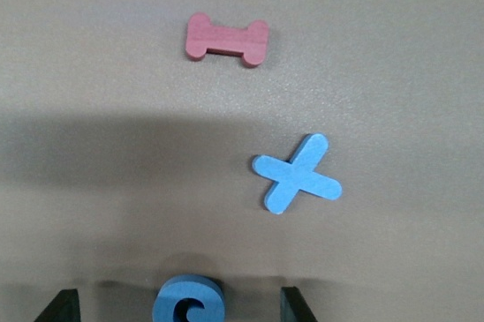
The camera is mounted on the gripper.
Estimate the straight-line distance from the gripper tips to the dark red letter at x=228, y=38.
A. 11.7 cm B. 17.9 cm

A. 11.7 cm

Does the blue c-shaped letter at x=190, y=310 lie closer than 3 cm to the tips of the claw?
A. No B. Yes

B. Yes

